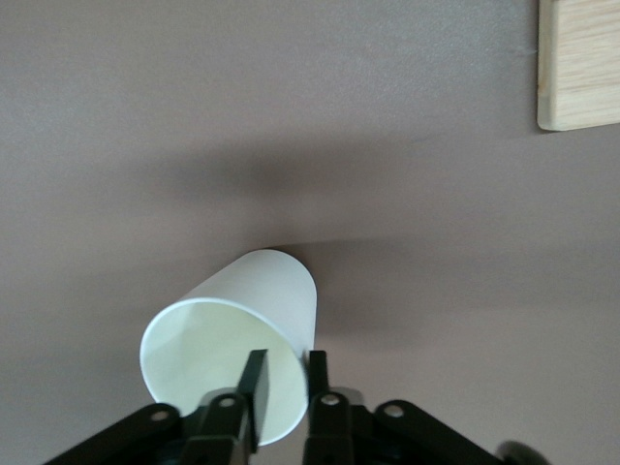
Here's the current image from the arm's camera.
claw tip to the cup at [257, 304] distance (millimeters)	38
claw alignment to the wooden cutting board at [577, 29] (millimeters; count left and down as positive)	[-130, -150]
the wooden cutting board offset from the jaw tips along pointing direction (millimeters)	18
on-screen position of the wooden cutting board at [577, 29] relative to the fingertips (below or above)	above
